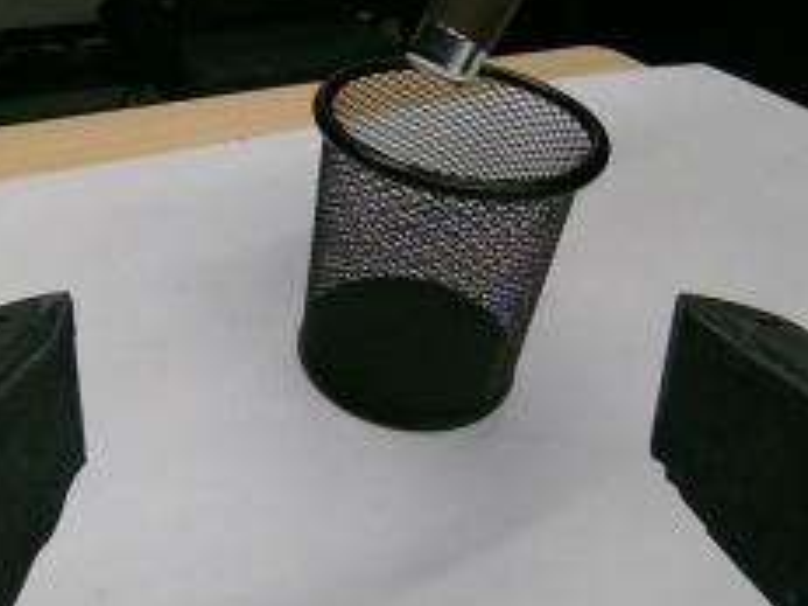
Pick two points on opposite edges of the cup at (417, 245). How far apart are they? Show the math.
Physical size: about 7.4 cm
Edges: (313, 238), (550, 255)
Apparent size = sqrt((550 - 313)^2 + (255 - 238)^2) = 238 px
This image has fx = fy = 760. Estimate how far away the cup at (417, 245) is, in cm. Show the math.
Depth = focal length * physical size / apparent size = 760 * 7.4 / 238 = 23.6 cm
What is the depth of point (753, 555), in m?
0.087
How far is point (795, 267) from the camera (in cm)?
37.0
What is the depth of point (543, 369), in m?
0.295
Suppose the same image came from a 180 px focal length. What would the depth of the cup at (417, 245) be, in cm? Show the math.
Depth = focal length * physical size / apparent size = 180 * 7.4 / 238 = 5.6 cm
